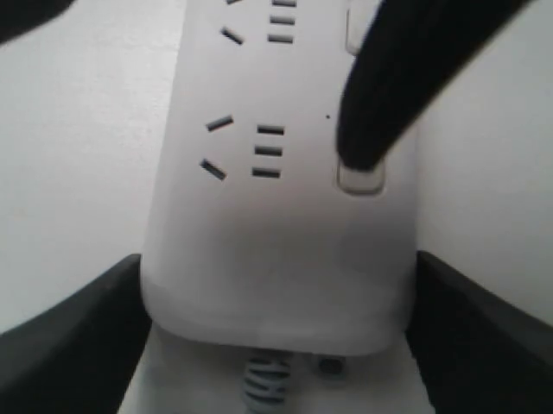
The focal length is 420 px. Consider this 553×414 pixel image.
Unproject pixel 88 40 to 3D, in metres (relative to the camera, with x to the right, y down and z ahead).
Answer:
(-0.070, -0.056, 0.162)

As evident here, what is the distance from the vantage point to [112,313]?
0.311 ft

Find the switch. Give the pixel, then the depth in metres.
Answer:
(361, 178), 0.112 metres

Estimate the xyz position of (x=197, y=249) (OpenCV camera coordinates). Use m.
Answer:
(-0.019, 0.015, 0.105)

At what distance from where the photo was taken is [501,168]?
0.495 ft

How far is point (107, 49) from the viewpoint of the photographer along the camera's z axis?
0.528ft

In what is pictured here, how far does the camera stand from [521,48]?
16.4cm

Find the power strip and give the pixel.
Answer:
(276, 224)

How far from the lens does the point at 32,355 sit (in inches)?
2.77

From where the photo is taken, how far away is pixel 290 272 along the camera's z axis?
10.5cm

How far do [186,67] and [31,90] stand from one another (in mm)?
74

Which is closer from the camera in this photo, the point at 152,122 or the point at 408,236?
the point at 408,236

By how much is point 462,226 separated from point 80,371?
12.1cm

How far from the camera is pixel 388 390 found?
13.1 centimetres

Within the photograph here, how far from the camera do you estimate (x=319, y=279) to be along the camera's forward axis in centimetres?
10.5

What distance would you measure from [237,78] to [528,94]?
112mm

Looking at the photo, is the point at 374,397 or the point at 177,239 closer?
the point at 177,239

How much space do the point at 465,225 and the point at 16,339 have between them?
131mm

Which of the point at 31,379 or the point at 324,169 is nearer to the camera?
the point at 31,379
